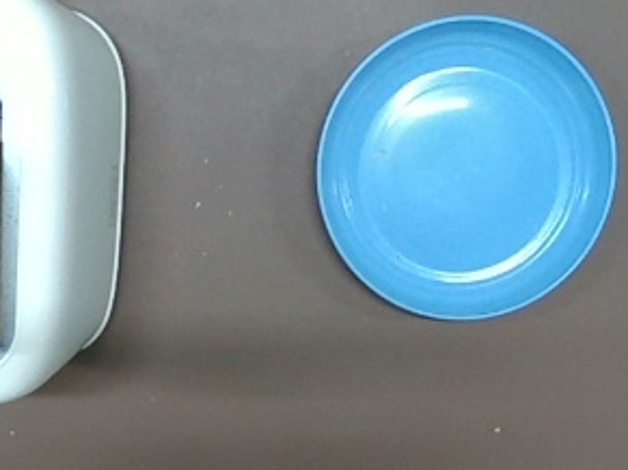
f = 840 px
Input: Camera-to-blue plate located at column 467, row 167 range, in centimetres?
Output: 57.5 centimeters
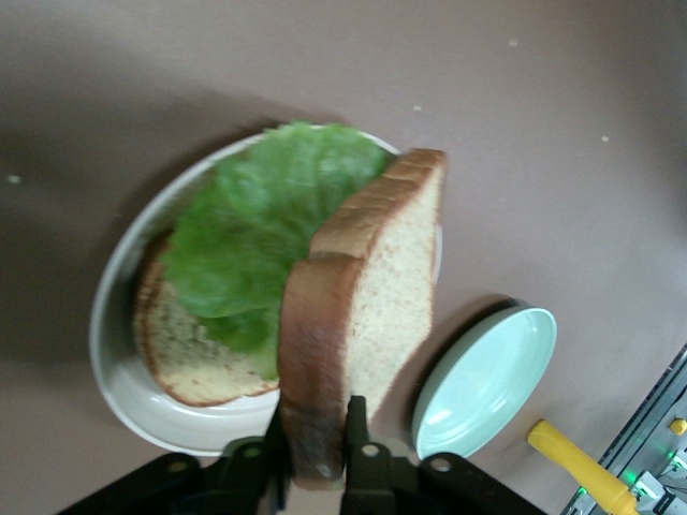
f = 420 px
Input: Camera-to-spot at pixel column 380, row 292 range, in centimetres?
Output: 15.7 centimeters
